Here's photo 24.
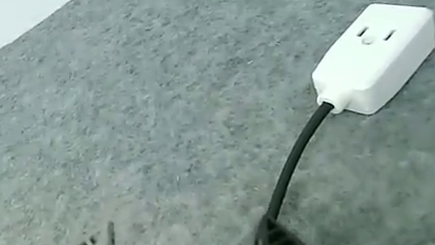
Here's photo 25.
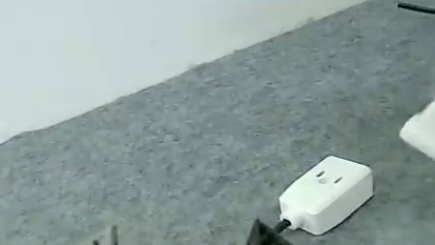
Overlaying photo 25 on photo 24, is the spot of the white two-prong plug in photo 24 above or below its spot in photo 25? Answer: Above
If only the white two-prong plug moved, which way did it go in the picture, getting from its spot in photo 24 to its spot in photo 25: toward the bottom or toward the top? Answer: Toward the bottom
